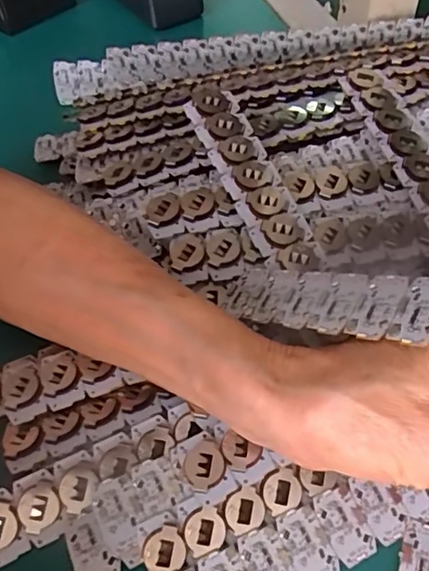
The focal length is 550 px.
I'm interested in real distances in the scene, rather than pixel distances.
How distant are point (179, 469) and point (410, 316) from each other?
12.1cm

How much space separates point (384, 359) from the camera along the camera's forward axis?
0.618ft

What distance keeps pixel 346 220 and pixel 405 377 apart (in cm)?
12.5

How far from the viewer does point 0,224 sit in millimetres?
265

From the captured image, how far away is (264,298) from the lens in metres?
0.251

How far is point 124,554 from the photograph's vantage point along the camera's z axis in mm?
233

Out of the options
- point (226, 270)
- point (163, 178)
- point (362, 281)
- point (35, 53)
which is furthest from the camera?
point (35, 53)

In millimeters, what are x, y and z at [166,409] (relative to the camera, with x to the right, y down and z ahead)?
(-23, 59, 263)

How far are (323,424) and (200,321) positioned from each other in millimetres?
64

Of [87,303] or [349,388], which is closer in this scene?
[349,388]

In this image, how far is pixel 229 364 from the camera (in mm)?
207

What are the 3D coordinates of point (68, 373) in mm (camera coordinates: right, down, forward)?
(-70, 43, 272)

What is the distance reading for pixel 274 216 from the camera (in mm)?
276

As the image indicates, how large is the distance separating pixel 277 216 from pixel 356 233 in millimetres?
43

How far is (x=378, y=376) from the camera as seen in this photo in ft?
0.603

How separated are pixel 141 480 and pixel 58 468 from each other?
0.128 feet

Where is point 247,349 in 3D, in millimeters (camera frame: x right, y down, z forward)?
(13, 25, 212)

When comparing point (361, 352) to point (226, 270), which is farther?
point (226, 270)

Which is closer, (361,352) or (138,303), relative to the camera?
(361,352)

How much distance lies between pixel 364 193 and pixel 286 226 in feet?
0.173

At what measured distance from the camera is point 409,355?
0.614 feet

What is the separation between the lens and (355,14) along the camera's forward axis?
1.288 ft

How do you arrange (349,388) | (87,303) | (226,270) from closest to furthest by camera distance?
1. (349,388)
2. (87,303)
3. (226,270)
